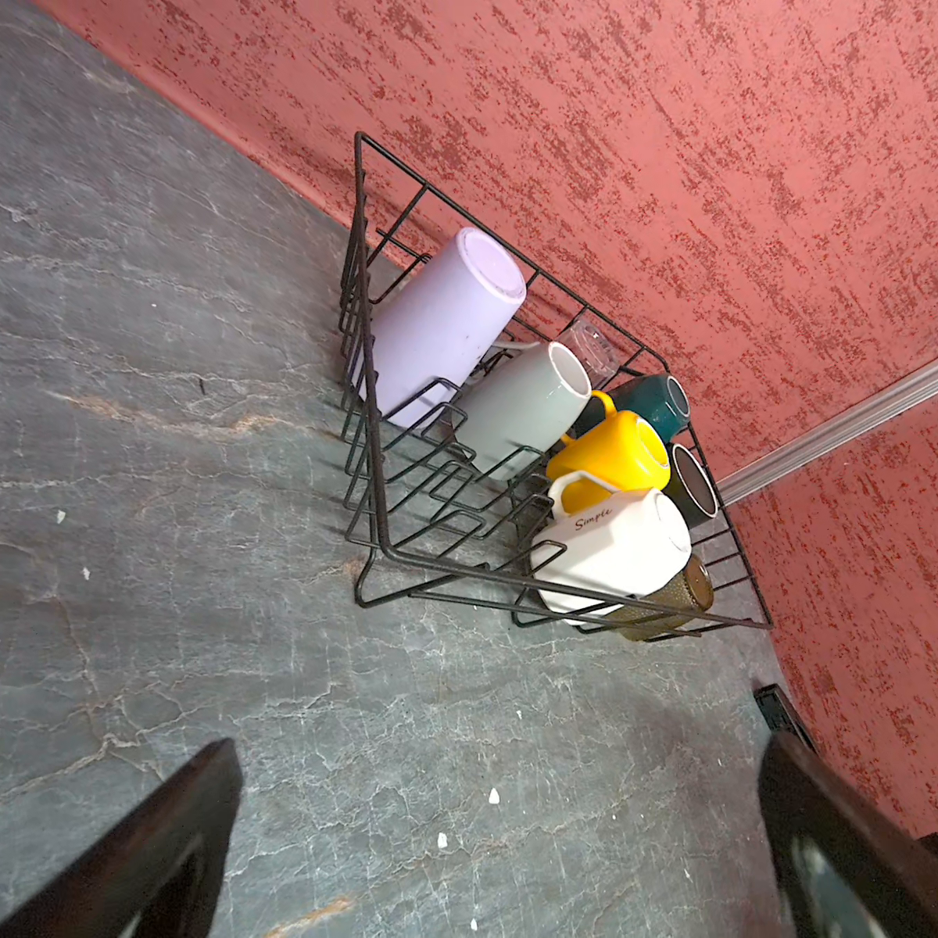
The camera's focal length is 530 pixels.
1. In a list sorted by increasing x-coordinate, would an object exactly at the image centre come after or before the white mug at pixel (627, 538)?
before
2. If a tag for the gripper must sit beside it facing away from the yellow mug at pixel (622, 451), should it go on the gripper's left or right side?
left
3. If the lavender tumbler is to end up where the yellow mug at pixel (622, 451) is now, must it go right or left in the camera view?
right
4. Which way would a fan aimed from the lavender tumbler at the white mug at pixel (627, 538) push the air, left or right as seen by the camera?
right
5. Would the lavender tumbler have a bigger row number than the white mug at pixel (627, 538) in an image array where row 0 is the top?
no
